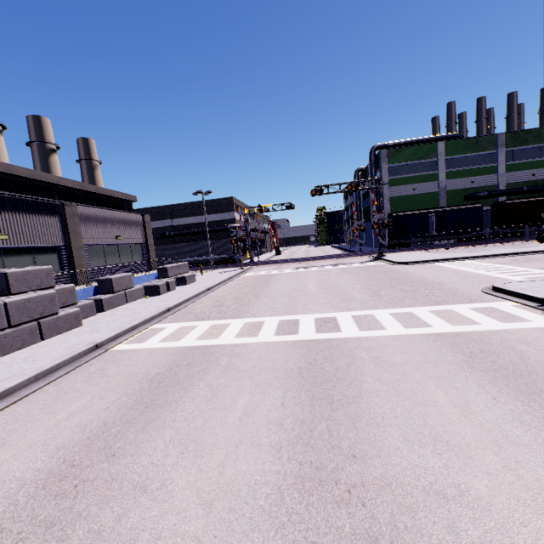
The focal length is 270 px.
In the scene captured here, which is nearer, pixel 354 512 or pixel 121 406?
pixel 354 512

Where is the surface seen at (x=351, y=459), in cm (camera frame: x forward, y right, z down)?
(381, 111, 263)

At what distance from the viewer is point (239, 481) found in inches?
143

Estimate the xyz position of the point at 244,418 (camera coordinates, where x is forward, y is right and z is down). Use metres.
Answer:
(4.95, -0.50, 2.67)

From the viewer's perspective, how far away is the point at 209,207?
4528 cm

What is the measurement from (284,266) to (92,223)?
21106mm

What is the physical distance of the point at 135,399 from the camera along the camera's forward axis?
6.02m

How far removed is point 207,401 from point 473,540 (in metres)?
4.43

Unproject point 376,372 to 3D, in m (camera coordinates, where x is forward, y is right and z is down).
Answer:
(6.09, 2.35, 2.26)

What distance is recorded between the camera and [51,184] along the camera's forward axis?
23.9 metres

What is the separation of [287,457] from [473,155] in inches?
1966

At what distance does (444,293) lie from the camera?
12500mm

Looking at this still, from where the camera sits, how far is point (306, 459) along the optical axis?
12.8 feet

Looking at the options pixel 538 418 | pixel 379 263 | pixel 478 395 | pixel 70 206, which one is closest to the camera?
pixel 538 418

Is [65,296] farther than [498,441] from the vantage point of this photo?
Yes

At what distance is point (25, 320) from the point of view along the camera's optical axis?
32.3ft

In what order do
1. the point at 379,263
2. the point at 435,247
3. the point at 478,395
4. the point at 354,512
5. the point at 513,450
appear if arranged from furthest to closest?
the point at 435,247 → the point at 379,263 → the point at 478,395 → the point at 513,450 → the point at 354,512

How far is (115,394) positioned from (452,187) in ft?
158

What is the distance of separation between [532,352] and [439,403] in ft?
11.3

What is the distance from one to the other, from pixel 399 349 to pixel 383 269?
1680 cm

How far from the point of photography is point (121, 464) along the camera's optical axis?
416 centimetres

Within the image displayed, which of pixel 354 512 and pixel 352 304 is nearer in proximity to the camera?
pixel 354 512

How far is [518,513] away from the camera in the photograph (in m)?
2.89
